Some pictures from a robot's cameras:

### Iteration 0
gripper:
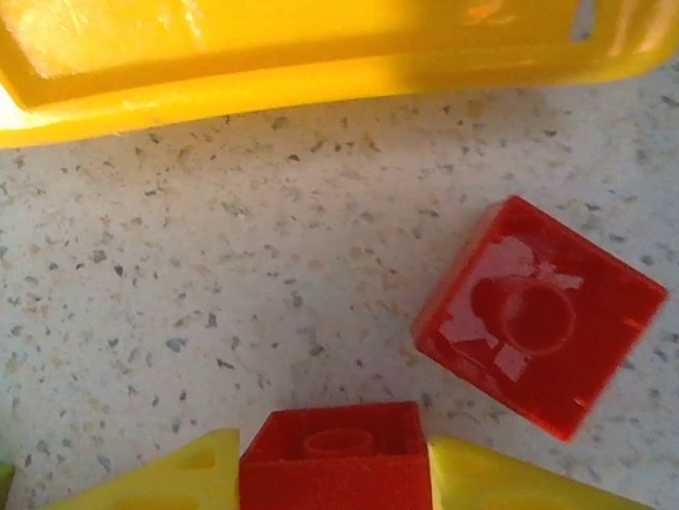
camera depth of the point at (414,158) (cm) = 12.0
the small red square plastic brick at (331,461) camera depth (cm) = 7.8
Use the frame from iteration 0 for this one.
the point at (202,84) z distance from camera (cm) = 8.9

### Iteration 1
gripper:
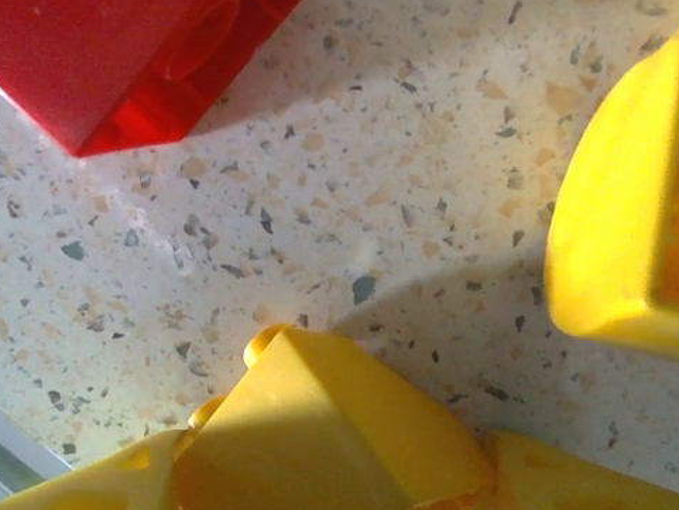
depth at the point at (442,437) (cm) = 8.1
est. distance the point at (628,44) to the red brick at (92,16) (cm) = 7.0

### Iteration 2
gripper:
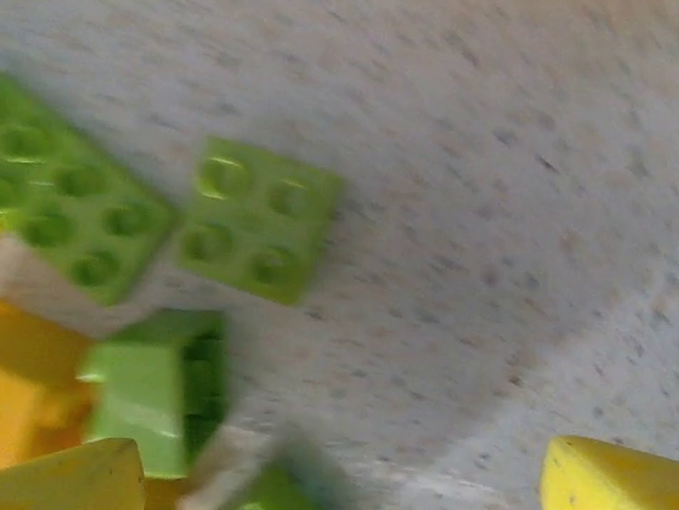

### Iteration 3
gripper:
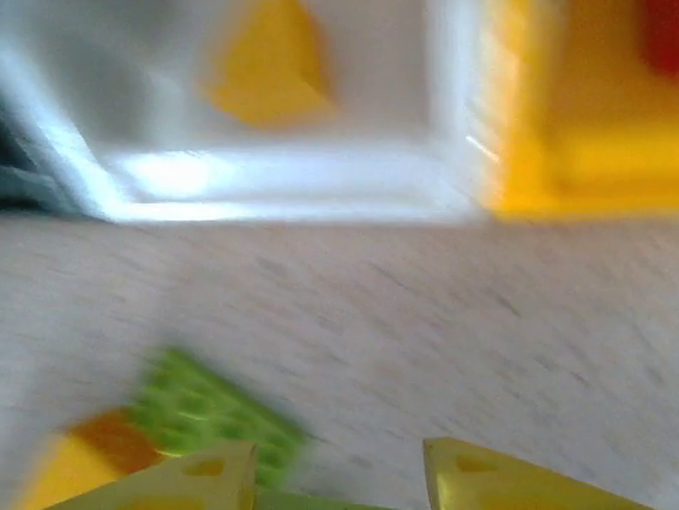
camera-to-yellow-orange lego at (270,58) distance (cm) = 16.3
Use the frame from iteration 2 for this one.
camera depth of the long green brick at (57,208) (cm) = 13.9
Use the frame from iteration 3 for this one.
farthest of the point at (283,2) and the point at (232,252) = point at (232,252)
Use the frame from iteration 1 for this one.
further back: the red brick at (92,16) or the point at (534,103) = point at (534,103)
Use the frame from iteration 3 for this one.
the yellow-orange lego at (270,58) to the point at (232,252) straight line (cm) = 7.2
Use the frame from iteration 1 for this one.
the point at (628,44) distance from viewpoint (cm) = 7.8
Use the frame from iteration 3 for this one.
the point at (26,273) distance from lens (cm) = 22.3
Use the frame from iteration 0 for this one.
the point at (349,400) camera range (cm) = 12.2
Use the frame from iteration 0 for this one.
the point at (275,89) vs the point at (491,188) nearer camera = point at (275,89)
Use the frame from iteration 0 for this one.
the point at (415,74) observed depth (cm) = 8.9
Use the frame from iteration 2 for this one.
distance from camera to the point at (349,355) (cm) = 14.6
